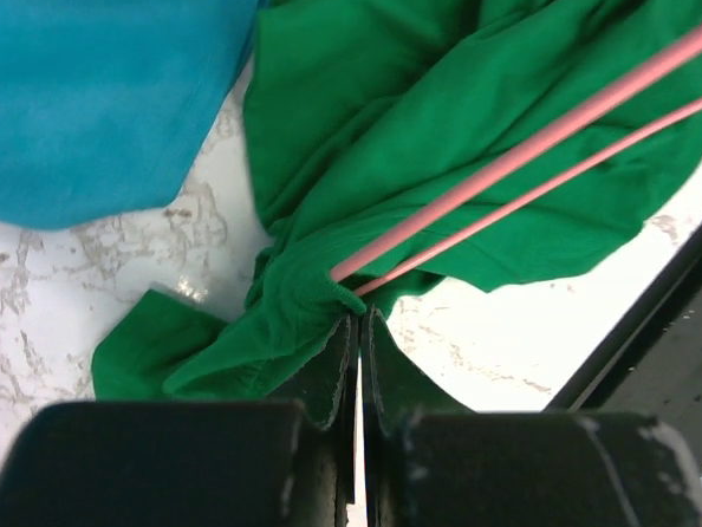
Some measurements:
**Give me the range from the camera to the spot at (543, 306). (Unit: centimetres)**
30.4 centimetres

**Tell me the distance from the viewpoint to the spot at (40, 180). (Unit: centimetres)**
21.6 centimetres

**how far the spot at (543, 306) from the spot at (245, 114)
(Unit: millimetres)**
221 millimetres

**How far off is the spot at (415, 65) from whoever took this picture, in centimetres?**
25.4 centimetres

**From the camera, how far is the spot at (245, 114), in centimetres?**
24.2 centimetres

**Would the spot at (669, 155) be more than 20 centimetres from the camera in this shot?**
yes

